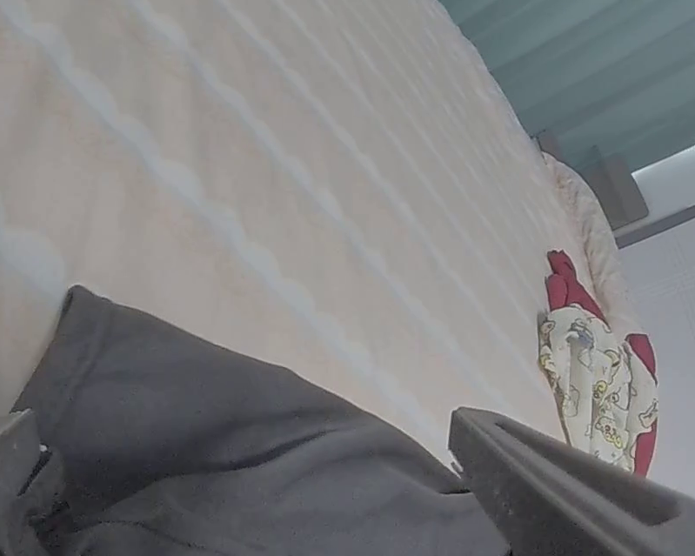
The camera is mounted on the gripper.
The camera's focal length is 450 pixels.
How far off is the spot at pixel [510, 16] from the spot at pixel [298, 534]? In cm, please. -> ~160.8 cm
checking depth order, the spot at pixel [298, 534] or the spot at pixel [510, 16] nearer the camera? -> the spot at pixel [298, 534]
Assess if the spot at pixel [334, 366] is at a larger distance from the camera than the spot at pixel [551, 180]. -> nope
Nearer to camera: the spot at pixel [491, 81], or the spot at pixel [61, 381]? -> the spot at pixel [61, 381]
